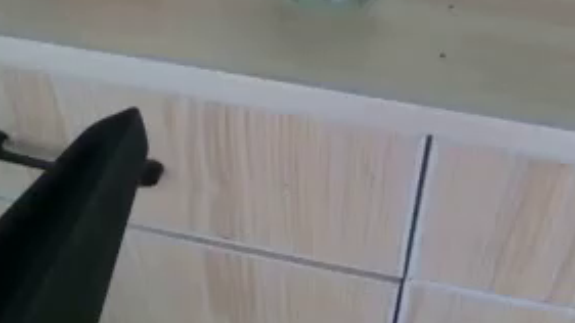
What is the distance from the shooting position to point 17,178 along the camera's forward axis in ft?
1.558

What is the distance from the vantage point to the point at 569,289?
1.382 ft

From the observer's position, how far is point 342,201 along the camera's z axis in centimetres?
40.4

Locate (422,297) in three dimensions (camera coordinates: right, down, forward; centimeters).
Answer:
(9.5, 9.5, 45.9)

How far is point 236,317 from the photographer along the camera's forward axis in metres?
0.539

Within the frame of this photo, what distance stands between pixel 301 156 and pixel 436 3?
0.442 feet

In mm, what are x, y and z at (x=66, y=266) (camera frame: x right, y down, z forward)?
(-29, 14, 94)

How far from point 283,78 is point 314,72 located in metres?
0.018

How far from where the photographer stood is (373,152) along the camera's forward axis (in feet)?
1.209

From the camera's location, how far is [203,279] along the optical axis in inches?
20.02

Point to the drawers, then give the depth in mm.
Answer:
[240, 197], 423 mm

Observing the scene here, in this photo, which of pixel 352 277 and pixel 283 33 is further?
pixel 352 277

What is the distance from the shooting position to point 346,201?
1.322 ft

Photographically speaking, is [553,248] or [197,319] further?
[197,319]

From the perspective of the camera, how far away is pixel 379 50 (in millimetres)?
382

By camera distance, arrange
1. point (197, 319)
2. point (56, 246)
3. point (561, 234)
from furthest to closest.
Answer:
1. point (197, 319)
2. point (561, 234)
3. point (56, 246)

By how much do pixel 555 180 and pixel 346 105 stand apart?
12.3 centimetres

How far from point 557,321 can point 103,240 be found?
418 millimetres
